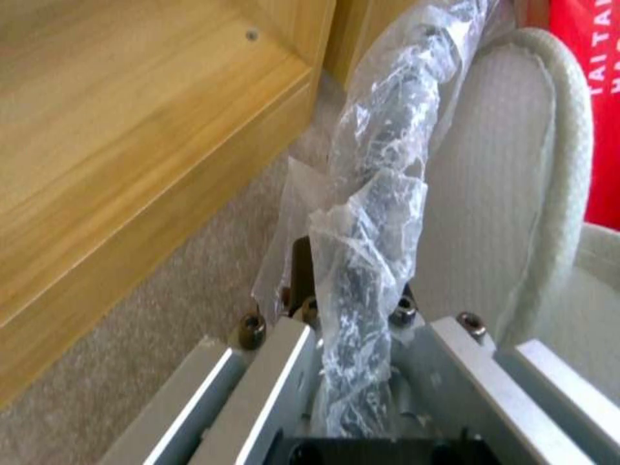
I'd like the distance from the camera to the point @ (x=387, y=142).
0.110 m

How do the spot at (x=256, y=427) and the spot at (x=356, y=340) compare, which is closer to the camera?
The spot at (x=256, y=427)

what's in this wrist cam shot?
A crumpled strip of clear plastic runs up from between the gripper's metal jaws, with wooden furniture on the left, a pale padded fabric item on the right and a bit of red with white lettering in the top right corner.

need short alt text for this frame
Crumpled clear plastic at a metal gripper

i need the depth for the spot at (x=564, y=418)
0.067 m

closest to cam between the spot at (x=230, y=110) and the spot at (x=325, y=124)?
The spot at (x=230, y=110)

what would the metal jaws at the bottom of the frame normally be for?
gripping and holding objects

